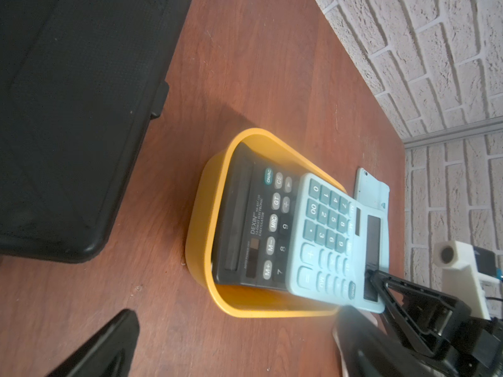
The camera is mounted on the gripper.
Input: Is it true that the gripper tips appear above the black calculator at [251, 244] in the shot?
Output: no
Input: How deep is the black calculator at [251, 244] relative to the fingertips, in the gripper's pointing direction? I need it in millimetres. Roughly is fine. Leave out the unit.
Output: 93
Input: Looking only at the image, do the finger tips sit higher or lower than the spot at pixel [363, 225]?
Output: lower
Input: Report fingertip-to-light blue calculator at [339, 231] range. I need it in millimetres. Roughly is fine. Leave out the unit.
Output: 191
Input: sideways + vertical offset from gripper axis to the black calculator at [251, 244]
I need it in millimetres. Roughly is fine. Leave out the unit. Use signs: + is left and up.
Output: [-11, -39]
